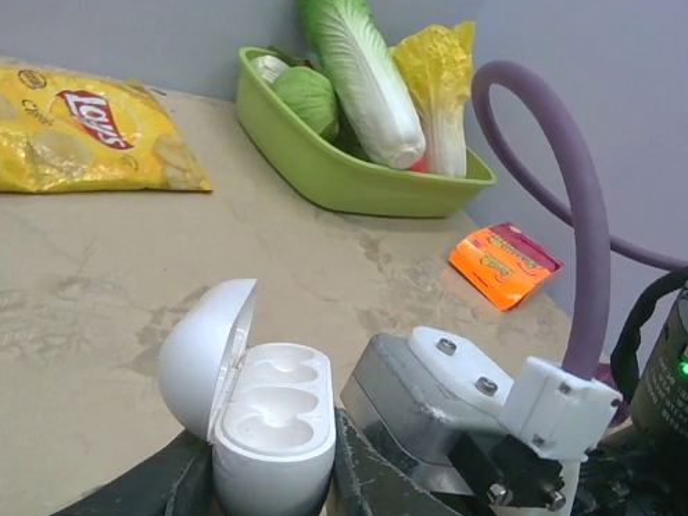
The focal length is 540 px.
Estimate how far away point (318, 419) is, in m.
0.110
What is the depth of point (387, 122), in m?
0.582
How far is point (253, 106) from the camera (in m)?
0.651
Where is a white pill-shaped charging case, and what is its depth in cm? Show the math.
Location: (258, 402)
Edge pixels: (203, 297), (316, 515)
Apparent span = √((316 − 203)² + (515 − 297)²) = 246 px
True span ≈ 5.2 cm
Depth = focal length × true span / apparent span = 540 × 5.2 / 246 = 11.4 cm
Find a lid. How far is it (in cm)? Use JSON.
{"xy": [205, 344], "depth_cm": 10.7}
